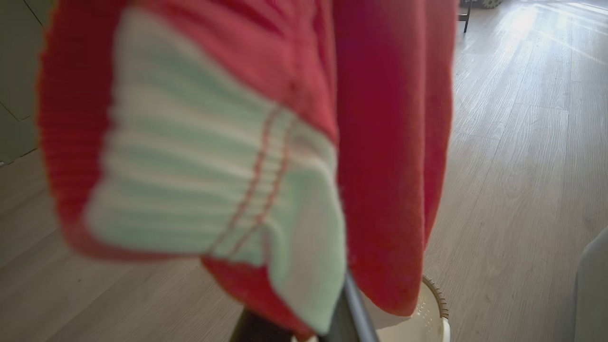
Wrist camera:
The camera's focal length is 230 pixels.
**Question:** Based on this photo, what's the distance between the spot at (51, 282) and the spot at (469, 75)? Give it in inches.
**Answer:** about 72.9 inches

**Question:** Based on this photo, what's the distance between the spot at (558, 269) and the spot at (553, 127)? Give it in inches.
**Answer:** about 23.3 inches

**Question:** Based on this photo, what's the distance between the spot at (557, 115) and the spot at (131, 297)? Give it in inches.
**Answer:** about 59.6 inches

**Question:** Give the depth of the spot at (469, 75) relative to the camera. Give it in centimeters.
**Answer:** about 121.3 centimeters

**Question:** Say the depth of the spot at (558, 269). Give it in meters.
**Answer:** about 0.476 meters

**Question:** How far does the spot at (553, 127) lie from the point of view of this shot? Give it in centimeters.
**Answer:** about 80.0 centimeters

